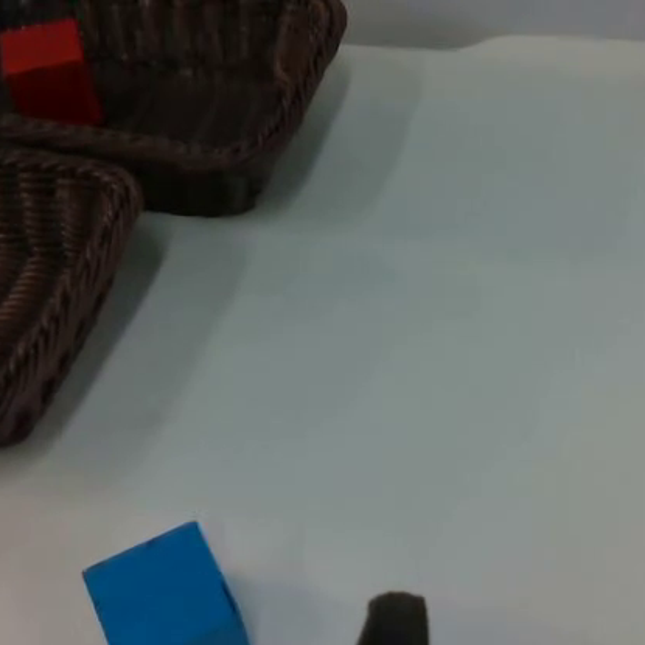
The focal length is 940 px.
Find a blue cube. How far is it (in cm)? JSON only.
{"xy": [170, 617], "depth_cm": 37.1}
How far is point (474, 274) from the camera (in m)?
0.556
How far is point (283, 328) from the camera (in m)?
0.532
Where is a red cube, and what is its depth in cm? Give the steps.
Pixel: (45, 70)
Edges: (9, 88), (87, 68)
Size in pixels = sqrt((87 - 9)**2 + (88 - 68)**2) = 81 px
Real size ~ 4.9 cm
Depth = focal length * real size / size in pixels = 940 * 4.9 / 81 = 56.9 cm
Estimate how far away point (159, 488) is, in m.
0.465
